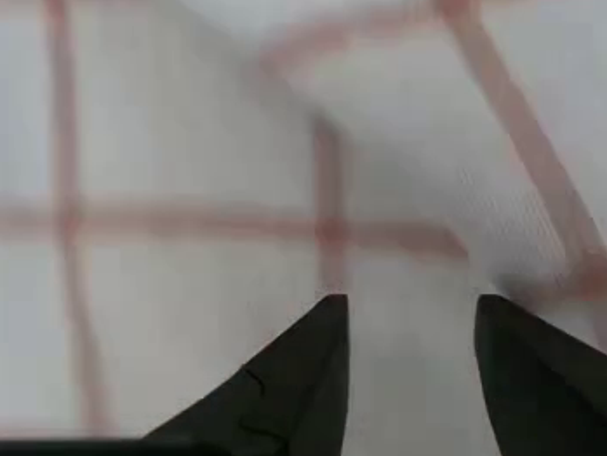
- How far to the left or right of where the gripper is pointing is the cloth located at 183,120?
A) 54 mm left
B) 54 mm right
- A
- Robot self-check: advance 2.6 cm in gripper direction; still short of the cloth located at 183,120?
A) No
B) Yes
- B
